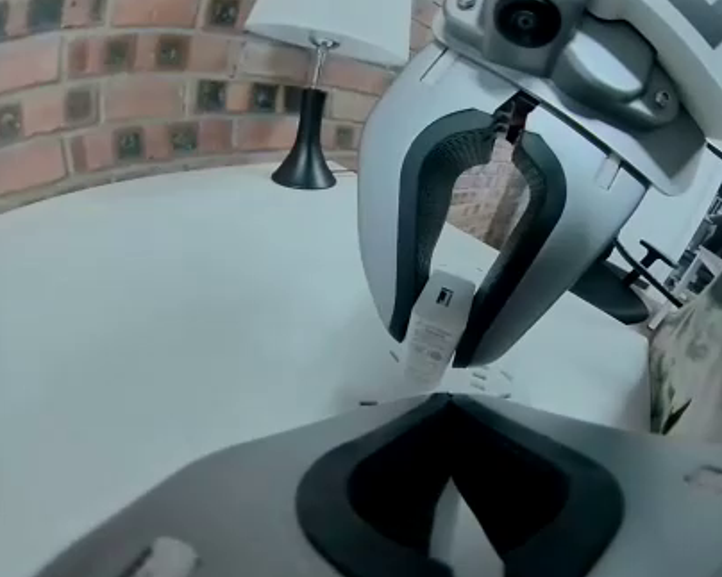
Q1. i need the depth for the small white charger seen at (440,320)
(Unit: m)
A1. Its depth is about 0.107 meters.

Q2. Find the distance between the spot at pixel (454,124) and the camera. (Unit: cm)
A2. It's roughly 8.8 centimeters from the lens.

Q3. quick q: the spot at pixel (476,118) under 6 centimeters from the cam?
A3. no

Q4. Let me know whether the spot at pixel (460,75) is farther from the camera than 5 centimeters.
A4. yes

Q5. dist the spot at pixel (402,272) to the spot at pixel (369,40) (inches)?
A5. I'd say 10.6 inches.

